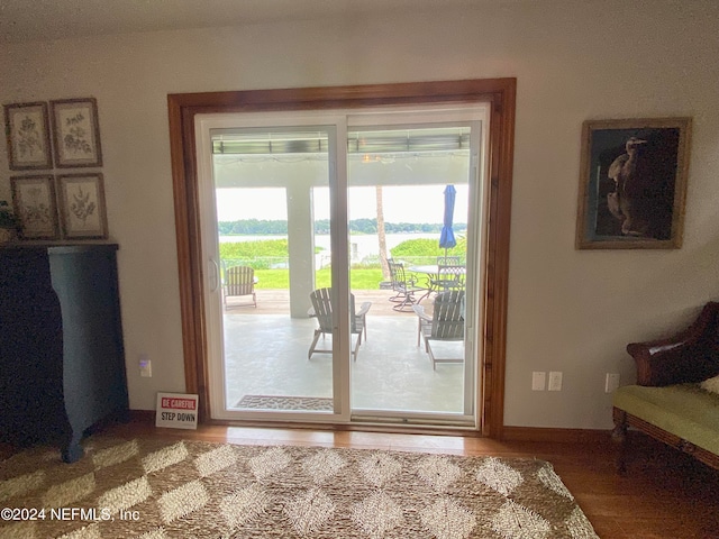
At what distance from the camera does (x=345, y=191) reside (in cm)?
213

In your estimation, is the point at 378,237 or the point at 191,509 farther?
the point at 378,237

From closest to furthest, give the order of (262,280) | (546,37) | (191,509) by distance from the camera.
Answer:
(191,509) → (546,37) → (262,280)

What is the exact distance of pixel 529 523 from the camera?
4.84 feet

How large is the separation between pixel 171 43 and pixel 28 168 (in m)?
1.24

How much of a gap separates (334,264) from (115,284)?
143cm

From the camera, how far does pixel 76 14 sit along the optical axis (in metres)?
1.83

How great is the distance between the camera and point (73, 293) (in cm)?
191

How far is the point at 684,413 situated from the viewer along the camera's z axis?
1524mm

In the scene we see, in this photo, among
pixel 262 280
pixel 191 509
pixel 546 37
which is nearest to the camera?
pixel 191 509

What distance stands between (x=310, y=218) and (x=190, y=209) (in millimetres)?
755

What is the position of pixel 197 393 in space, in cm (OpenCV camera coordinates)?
(-108, 83, 228)

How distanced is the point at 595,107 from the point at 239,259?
230 cm

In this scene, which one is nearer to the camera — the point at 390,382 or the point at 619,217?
the point at 619,217

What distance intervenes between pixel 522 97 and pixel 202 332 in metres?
2.41

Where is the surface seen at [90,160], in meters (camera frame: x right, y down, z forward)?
(-1.70, -0.69, 2.16)

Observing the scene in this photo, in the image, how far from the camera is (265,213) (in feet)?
7.48

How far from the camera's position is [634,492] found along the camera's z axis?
1.67 metres

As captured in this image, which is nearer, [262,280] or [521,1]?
[521,1]

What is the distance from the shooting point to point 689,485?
1.71 meters

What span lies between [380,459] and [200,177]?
2.00m

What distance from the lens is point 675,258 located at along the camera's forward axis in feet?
6.25

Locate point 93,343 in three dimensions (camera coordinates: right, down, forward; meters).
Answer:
(-1.59, 0.44, 2.04)
